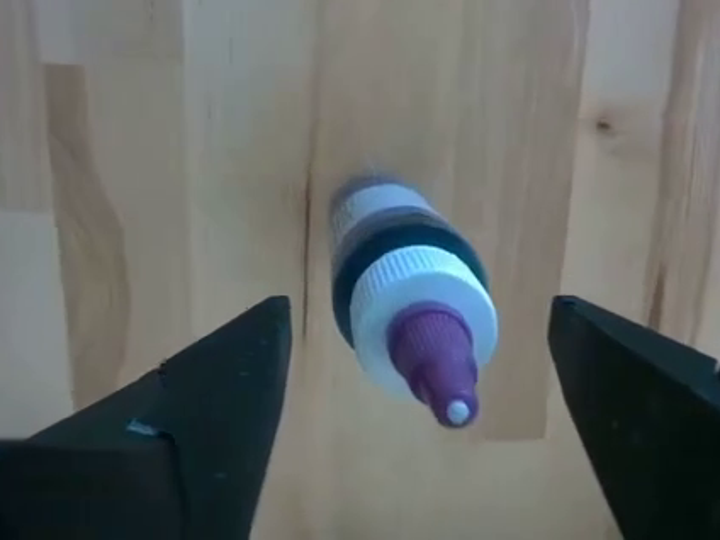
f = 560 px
Q1. In the wrist cam view, is the small purple-tipped dropper bottle located at (406, 303) up or down from where the gripper points, and by how much? Answer in centimetres. Number only. Count down as positive.
A1. -1.0

Q2. Along the viewing direction, how far away is the small purple-tipped dropper bottle located at (406, 303)? Answer in centimetres. Number only.
A2. 9.8

Q3. Sideways, where's the small purple-tipped dropper bottle located at (406, 303) compared to the fingertips? Answer in centimetres. Number only. Use signs: + is right.
A3. -0.6

